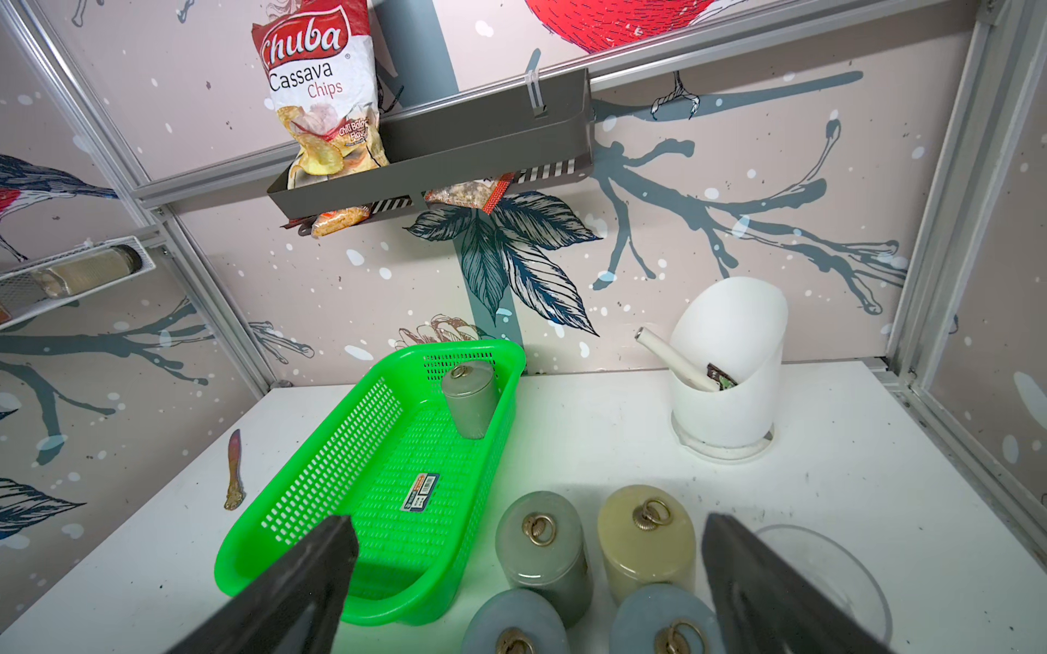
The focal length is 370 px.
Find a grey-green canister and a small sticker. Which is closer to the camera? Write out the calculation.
Grey-green canister: at (540, 541), depth: about 31.0 cm
Small sticker: at (416, 500), depth: about 48.6 cm
Comparison: 31.0 < 48.6
Closer to the camera: grey-green canister
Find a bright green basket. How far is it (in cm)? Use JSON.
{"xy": [387, 437], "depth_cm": 58.8}
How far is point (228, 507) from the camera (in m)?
0.56
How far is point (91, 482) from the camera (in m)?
0.59
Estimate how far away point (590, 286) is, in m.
0.62
